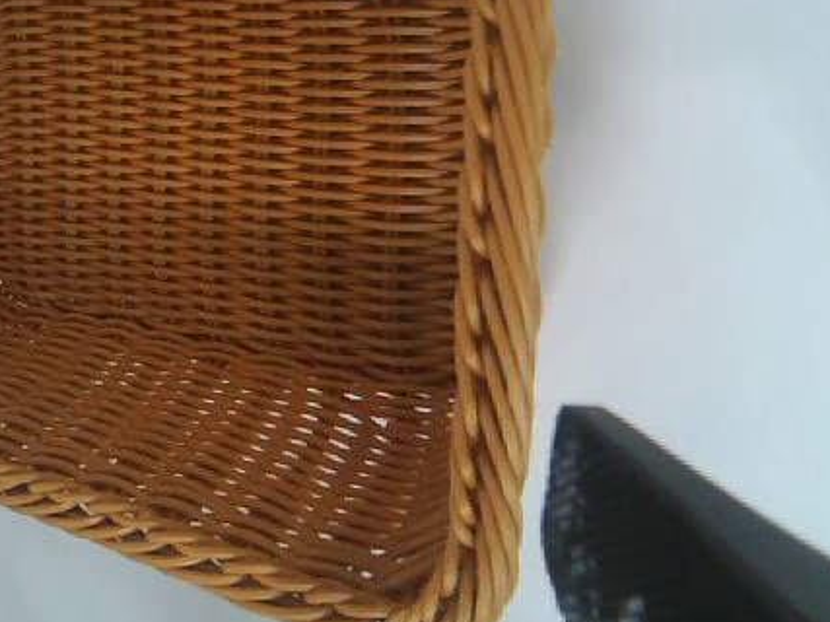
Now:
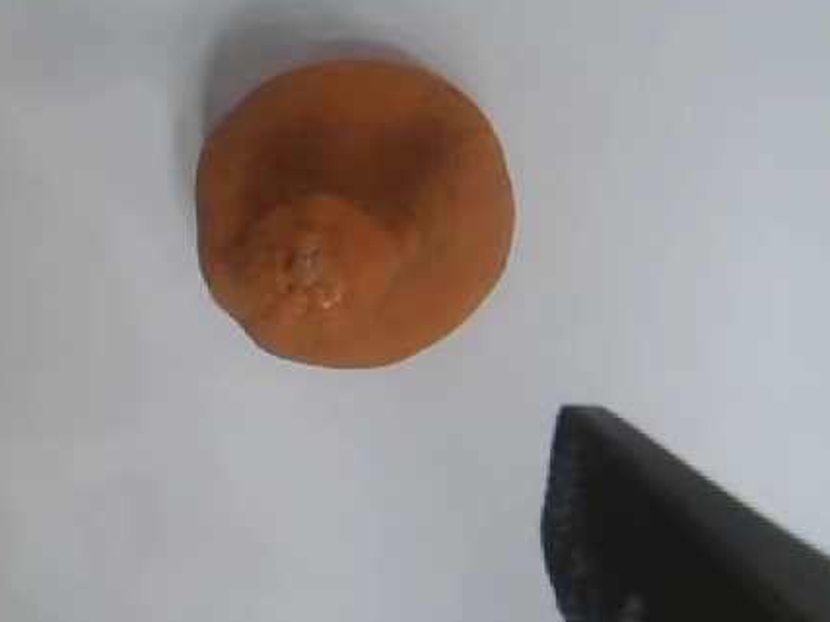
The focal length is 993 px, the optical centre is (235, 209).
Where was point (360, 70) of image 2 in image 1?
out of view
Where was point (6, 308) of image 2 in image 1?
[639, 280]
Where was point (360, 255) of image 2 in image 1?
out of view
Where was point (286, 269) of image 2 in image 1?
out of view
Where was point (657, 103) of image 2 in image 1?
out of view
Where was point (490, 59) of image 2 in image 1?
out of view
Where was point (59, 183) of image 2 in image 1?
[753, 142]
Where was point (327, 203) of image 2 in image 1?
out of view
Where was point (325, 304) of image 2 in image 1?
out of view
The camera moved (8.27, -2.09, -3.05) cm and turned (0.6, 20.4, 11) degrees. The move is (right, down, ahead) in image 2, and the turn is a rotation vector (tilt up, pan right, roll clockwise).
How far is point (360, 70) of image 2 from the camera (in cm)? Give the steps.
Match in image 1: out of view, so can't triangulate
Estimated depth: about 26.0 cm
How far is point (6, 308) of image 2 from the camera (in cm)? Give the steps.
Match in image 1: (639, 280)
Lens distortion: small
With the camera's turn undone = (639, 280) rotated by (-0.6, -20.4, -11) degrees = (274, 245)
Disparity in x = 274 - 6 = 268 px
Pixels from centre = 274 - 235 = 39 px
Depth = (focal length * move right - pixels from centre * move ahead) / disparity = (993 * 8.27 - 39 * (-3.05)) / 268 = (8212.11 - (-118.95)) / 268 = 8331.06 / 268 = 31.1 cm
